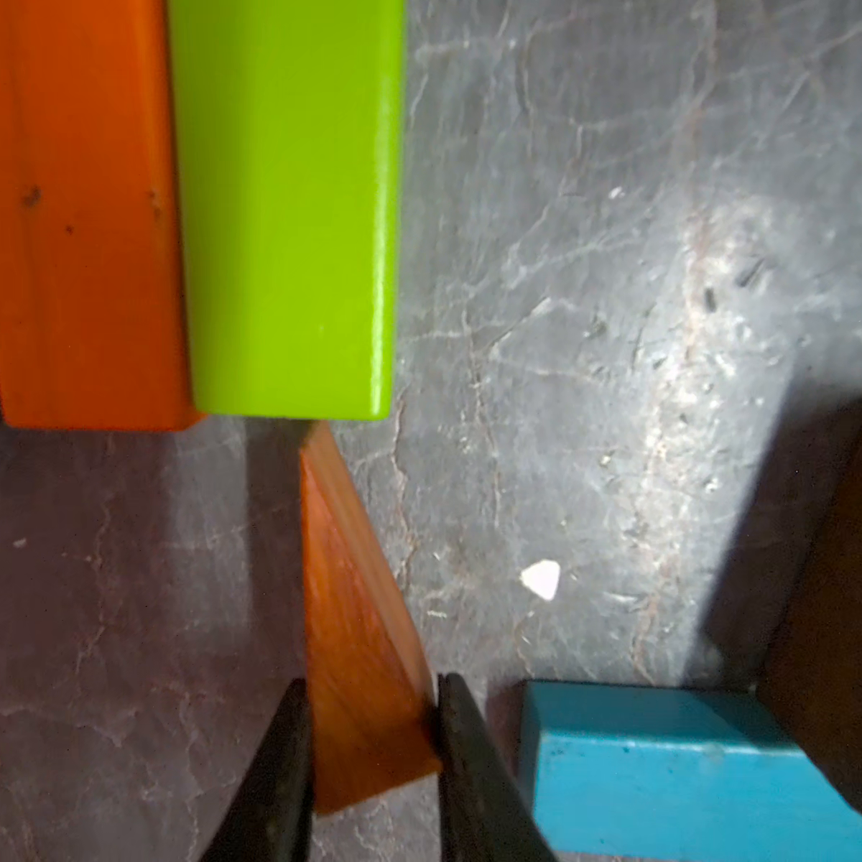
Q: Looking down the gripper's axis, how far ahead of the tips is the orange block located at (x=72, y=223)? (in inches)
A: 0.4 in
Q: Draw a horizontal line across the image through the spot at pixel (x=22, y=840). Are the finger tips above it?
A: yes
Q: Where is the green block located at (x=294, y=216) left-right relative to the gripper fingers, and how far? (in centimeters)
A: left 1.1 cm
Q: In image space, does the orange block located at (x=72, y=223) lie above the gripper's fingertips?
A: yes
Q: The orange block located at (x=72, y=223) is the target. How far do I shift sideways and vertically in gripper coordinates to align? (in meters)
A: left 0.042 m / up 0.081 m
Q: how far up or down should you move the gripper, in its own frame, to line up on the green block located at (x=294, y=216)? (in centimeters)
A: up 8.2 cm
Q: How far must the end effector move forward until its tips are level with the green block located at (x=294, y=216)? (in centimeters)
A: 0.8 cm
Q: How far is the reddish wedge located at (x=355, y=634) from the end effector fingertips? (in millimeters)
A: 27 mm
